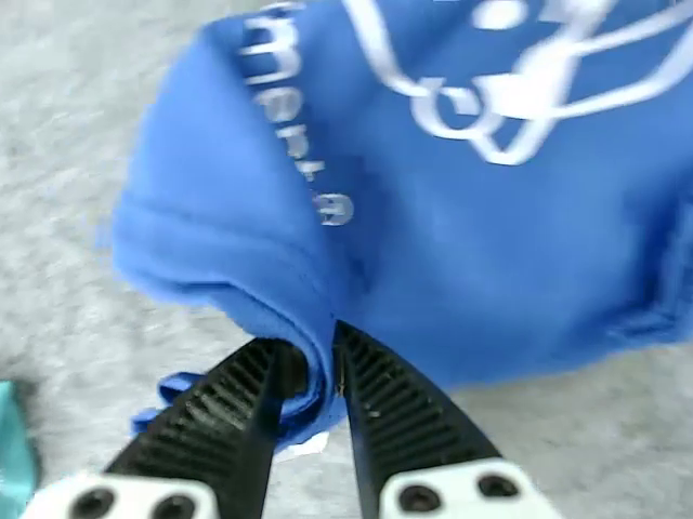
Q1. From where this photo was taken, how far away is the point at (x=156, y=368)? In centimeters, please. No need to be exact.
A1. 21cm.

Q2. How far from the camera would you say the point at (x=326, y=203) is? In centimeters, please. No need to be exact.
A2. Roughly 16cm.

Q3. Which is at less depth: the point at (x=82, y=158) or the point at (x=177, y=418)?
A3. I'd say the point at (x=177, y=418).

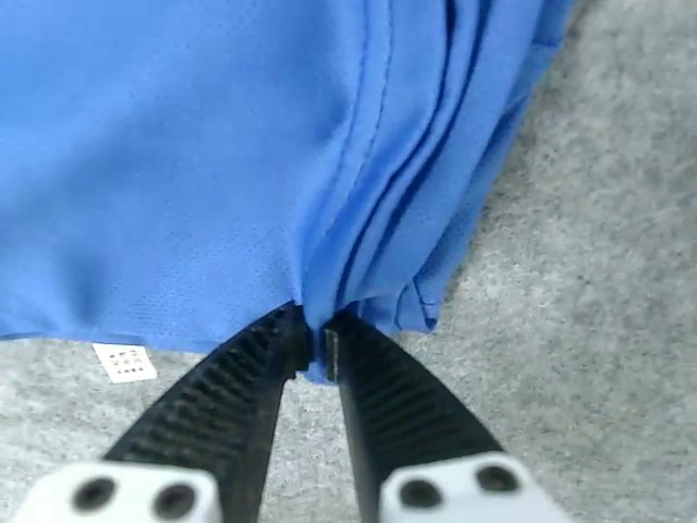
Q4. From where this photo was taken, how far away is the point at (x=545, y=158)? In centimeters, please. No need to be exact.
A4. 13cm.

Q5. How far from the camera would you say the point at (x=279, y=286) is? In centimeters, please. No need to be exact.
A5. Roughly 15cm.

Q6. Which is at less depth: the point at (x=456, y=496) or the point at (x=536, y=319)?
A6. I'd say the point at (x=456, y=496).

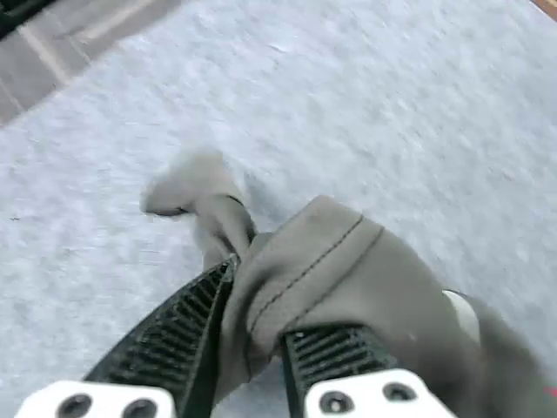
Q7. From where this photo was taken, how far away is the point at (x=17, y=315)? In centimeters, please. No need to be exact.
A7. 31cm.

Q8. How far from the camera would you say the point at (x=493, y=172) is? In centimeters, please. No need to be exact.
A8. Roughly 31cm.

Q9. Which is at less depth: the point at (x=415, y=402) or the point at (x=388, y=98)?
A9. I'd say the point at (x=415, y=402).

